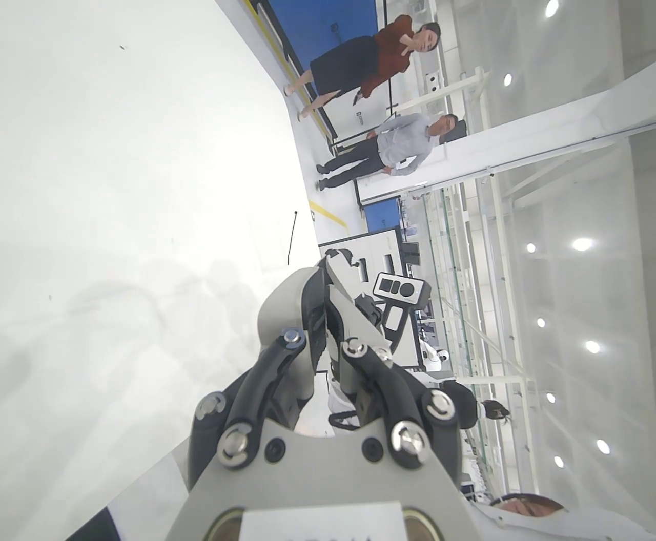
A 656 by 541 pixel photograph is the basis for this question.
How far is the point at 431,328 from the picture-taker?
4.790 meters

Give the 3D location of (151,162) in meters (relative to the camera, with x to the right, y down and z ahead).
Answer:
(-0.164, -0.118, 0.219)

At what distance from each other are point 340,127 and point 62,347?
3820mm

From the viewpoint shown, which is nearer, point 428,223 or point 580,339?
point 580,339

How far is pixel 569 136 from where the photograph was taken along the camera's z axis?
2324mm

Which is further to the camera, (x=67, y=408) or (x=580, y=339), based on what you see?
(x=580, y=339)

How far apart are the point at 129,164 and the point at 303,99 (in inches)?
110.71

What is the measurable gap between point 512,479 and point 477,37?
754.5cm

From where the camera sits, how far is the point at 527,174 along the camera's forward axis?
3387 mm

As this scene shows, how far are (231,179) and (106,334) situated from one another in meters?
0.250

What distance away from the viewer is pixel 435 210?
4569 millimetres

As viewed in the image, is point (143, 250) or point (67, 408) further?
point (143, 250)

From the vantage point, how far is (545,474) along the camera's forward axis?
11.951ft

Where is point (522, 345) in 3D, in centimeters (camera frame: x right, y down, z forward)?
(344.2, 102.7, 396.7)

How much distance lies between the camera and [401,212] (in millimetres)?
4584

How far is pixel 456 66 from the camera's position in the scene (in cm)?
402.6

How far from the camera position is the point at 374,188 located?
13.189 ft

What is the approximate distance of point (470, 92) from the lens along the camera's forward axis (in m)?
3.844

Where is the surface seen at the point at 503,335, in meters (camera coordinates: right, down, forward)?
(3.247, 0.897, 4.152)

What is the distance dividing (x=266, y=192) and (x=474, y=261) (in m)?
4.926

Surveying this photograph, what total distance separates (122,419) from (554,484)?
5.920m

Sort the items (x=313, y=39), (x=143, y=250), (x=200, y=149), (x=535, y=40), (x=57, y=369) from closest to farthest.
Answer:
1. (x=57, y=369)
2. (x=143, y=250)
3. (x=200, y=149)
4. (x=313, y=39)
5. (x=535, y=40)

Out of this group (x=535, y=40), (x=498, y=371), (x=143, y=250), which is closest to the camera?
(x=143, y=250)
